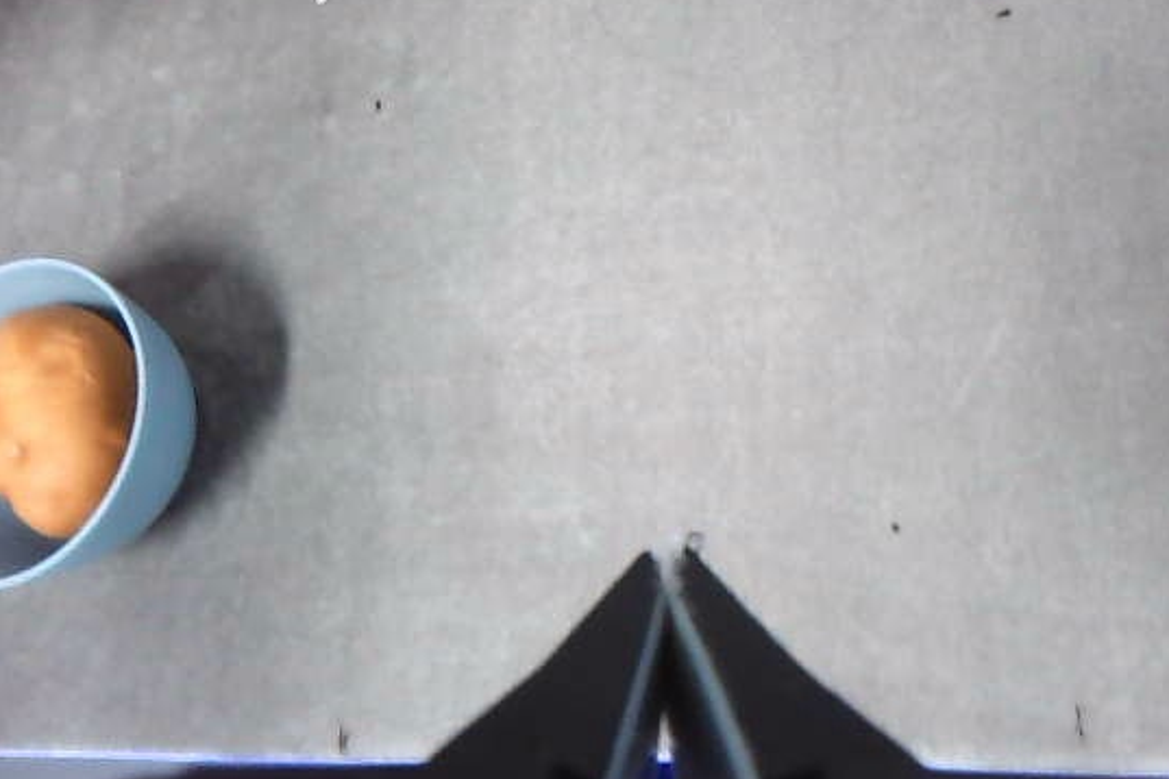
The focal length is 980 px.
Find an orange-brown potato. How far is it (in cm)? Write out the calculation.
Pixel: (51, 386)
Edge pixels: (52, 307), (52, 536)
Apparent size = 536 - 307 = 229 px
Actual size ~ 8.4 cm
Distance from the camera = focal length * actual size / apparent size = 980 * 8.4 / 229 = 35.9 cm
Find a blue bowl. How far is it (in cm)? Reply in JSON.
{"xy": [1, 551], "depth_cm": 37.0}
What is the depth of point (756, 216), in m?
0.359
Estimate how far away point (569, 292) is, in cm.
37.1
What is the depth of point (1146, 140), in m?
0.330
